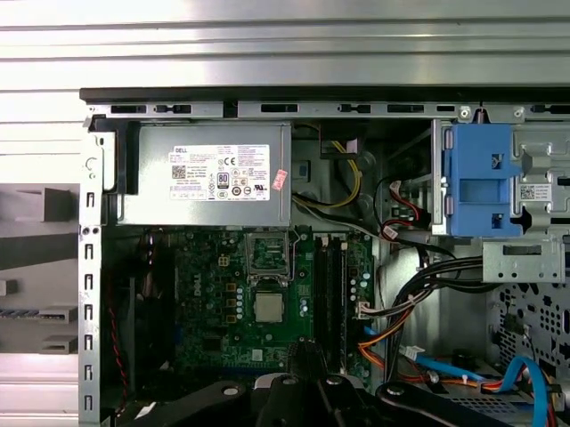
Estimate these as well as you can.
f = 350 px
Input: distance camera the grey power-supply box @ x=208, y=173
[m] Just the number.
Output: 0.269
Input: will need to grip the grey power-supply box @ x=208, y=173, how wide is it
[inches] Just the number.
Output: 3.1
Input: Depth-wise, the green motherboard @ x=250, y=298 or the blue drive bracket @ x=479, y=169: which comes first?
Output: blue drive bracket
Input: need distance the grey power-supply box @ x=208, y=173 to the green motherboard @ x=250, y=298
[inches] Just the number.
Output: 7.4
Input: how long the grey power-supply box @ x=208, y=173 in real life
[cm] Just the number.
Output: 11.6
